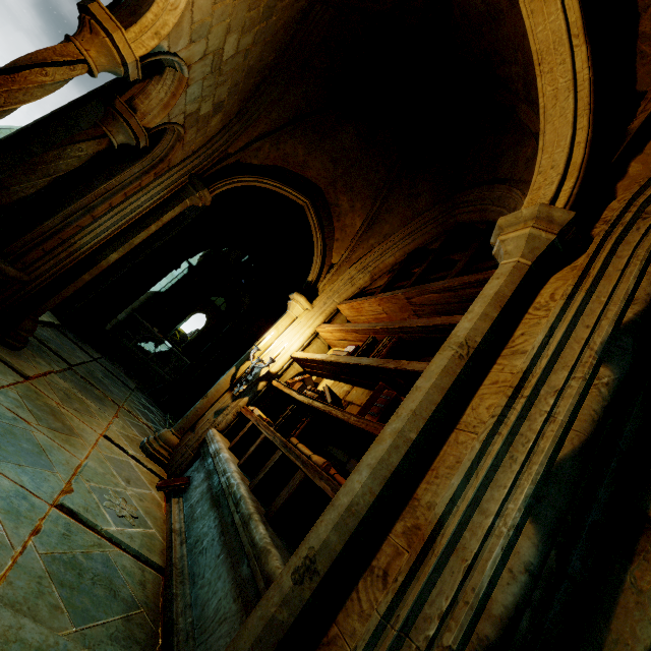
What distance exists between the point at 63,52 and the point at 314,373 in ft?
13.2

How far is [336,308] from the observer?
5465 millimetres

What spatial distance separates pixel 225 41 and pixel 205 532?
4559 mm

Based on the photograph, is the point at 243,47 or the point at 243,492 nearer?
the point at 243,492

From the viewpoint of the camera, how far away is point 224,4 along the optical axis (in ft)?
8.80

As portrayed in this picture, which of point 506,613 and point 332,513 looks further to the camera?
point 332,513

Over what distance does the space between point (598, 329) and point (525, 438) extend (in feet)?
2.27

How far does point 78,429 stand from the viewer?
359cm

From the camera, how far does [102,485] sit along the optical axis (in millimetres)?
2900

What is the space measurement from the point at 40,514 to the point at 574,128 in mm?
4283

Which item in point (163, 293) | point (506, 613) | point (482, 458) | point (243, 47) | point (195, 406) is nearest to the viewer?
point (506, 613)

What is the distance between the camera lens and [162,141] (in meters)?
4.02

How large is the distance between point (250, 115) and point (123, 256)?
16.9ft

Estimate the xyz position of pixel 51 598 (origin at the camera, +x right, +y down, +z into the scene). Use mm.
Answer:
(-1430, 1425, 1698)

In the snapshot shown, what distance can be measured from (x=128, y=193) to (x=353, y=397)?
3.87m

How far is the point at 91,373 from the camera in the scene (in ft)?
19.2

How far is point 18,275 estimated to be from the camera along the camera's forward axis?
361 centimetres

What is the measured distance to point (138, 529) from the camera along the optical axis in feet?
9.05

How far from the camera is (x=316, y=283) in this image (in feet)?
18.7

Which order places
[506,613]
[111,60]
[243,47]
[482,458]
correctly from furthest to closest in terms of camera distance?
[243,47]
[111,60]
[482,458]
[506,613]

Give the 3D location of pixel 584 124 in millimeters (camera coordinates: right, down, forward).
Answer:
(1645, -1277, 2068)

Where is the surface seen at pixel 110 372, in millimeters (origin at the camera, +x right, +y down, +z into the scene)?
(-4642, 1021, 7023)

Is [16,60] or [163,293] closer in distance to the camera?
[16,60]
